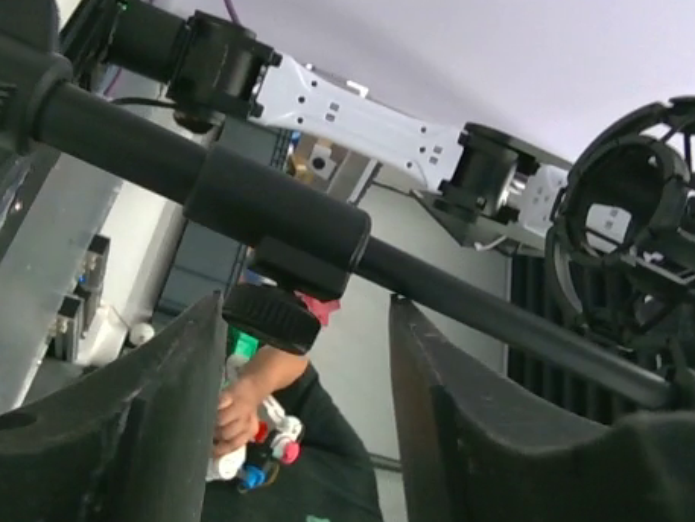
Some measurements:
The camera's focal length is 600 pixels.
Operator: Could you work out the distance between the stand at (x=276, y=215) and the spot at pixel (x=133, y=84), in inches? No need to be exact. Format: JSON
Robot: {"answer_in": 25}
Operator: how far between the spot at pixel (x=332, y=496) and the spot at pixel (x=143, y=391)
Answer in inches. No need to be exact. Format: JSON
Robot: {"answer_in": 43}
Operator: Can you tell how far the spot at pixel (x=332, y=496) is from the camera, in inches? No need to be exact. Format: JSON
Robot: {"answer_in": 44}
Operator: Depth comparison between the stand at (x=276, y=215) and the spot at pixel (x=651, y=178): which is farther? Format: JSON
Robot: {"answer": "spot at pixel (x=651, y=178)"}
